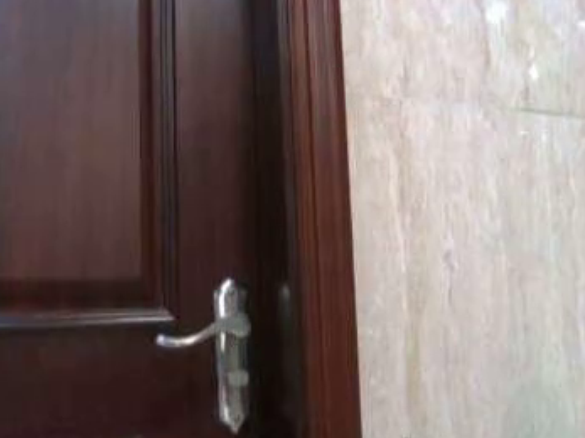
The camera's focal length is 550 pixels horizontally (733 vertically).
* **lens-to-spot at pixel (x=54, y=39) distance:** 69.9 cm.
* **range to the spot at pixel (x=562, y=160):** 83.7 cm.
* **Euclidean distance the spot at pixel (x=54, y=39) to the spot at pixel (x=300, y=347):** 43.0 cm.
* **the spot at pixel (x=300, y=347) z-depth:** 64.9 cm.
